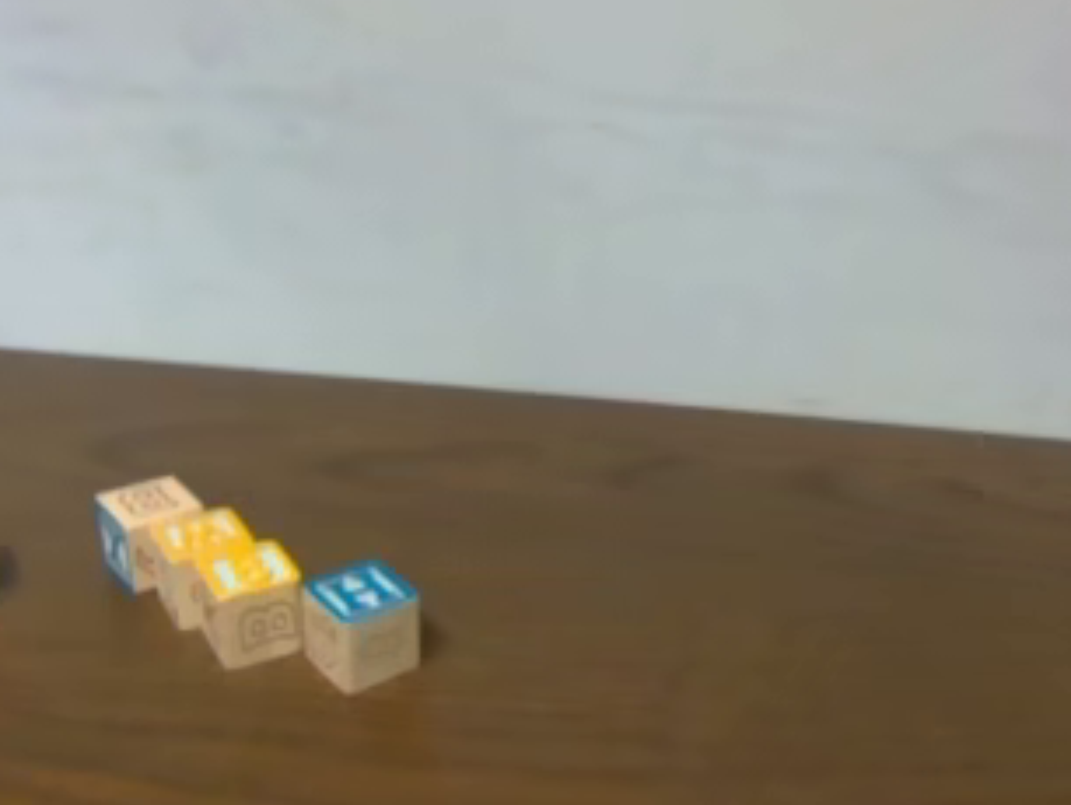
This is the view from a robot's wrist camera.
> With an aperture of 6 cm, is the gripper too narrow for the bug-marked block near <362, 607>?
[1] Yes
[2] No
2
> To place the bug-marked block near <362, 607> at the horizontal centre of the image, should we move it left or right?
[1] right
[2] left
1
